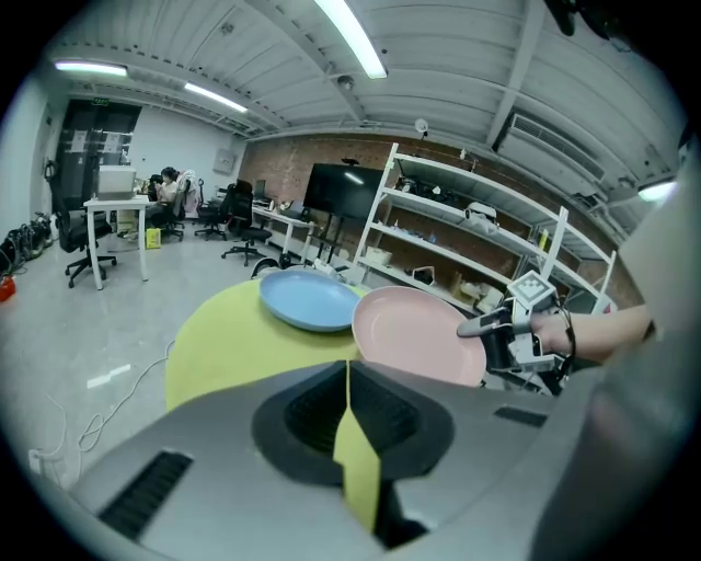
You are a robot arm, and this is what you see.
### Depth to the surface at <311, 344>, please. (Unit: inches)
10.5

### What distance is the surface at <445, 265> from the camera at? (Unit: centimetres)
202.3

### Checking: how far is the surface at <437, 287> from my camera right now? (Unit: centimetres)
172.0

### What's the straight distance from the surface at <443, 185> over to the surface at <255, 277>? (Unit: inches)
94.8

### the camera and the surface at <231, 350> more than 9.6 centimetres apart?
Yes.

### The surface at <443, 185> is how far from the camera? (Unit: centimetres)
179.0

